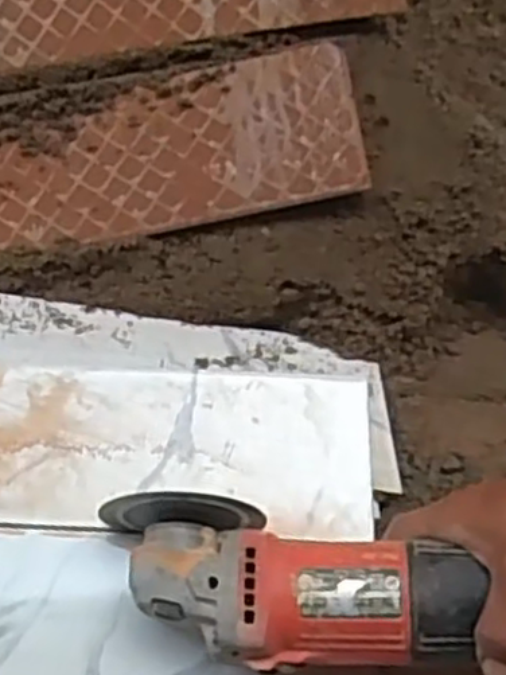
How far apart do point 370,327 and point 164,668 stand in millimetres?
368

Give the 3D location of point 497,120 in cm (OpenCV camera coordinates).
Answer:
(22.3, -19.9, 85.5)

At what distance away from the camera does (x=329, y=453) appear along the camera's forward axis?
0.57 m

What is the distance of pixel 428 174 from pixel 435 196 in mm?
20

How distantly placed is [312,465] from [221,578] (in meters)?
0.12

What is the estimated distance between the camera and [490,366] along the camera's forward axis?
79.8cm

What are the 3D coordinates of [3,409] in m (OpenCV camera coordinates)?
(-0.159, 0.046, 0.575)

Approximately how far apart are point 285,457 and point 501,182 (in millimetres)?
359

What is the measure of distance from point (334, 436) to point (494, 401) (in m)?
0.24

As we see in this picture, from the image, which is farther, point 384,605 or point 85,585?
point 85,585

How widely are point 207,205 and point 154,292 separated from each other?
0.09 m

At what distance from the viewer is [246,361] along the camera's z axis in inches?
30.07

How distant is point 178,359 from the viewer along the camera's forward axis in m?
0.75

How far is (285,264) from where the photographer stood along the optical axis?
30.41 inches

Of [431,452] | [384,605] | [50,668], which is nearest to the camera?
[384,605]

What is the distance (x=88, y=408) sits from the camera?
1.900 feet

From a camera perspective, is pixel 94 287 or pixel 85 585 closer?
pixel 85 585

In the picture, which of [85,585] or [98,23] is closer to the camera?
[85,585]

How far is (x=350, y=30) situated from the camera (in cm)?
77.6

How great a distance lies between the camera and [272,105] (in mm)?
765

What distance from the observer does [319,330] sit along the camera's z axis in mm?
790

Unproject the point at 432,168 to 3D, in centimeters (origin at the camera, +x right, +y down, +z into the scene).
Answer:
(15.0, -14.1, 77.9)

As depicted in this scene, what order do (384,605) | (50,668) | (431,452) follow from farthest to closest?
(431,452)
(50,668)
(384,605)
